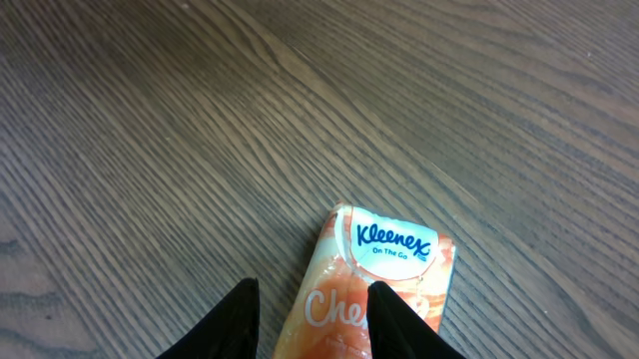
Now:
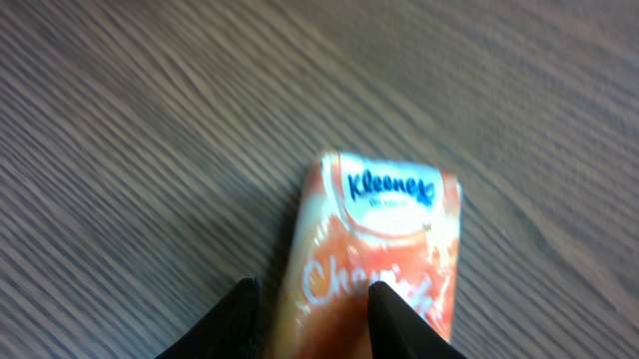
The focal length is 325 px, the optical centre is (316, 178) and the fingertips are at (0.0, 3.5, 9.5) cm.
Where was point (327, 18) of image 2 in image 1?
[387, 107]
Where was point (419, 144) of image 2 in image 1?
[465, 222]
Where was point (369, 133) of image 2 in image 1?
[419, 209]
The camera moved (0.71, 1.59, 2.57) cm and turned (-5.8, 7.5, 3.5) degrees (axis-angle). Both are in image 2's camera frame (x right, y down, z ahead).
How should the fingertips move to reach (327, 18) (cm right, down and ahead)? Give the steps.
Same point in image 1: (387, 107)
Lens distortion: small
Without the rotation = (387, 107) rotated by (5.8, -7.5, -3.5) degrees = (339, 70)
Disparity in y = 70 - 18 = 52 px
Pixels from centre = 70 - 178 = -108 px
Depth = (focal length * move down - pixels from centre * move ahead) / disparity = (325 * 1.59 - (-108) * 2.57) / 52 = (516.75 - (-277.56)) / 52 = 794.31 / 52 = 15.3 cm
Right of the camera = (x - centre x) * depth / focal length = (327 - 316) * 15.3 / 325 = 0.5 cm
Down from the camera = (y - centre y) * depth / focal length = (18 - 178) * 15.3 / 325 = -7.5 cm
Offset = (right, down, depth) - fingertips = (0.5, -7.5, 15.3) - (0.0, 3.5, 9.5) = (0.5, -11.0, 5.8) cm
Would closing now pinch that exact spot? no
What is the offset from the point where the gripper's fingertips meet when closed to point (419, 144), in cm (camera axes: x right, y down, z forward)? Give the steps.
Same point in image 1: (465, 222)
Lens distortion: small
Without the rotation = (465, 222) rotated by (5.8, -7.5, -3.5) degrees = (417, 180)
Disparity in y = 180 - 144 = 36 px
Pixels from centre = 180 - 178 = 2 px
Depth = (focal length * move down - pixels from centre * move ahead) / disparity = (325 * 1.59 - 2 * 2.57) / 36 = (516.75 - 5.14) / 36 = 511.61 / 36 = 14.2 cm
Right of the camera = (x - centre x) * depth / focal length = (419 - 316) * 14.2 / 325 = 4.5 cm
Down from the camera = (y - centre y) * depth / focal length = (144 - 178) * 14.2 / 325 = -1.5 cm
Offset = (right, down, depth) - fingertips = (4.5, -1.5, 14.2) - (0.0, 3.5, 9.5) = (4.5, -5.0, 4.7) cm
Would closing now pinch that exact spot? no
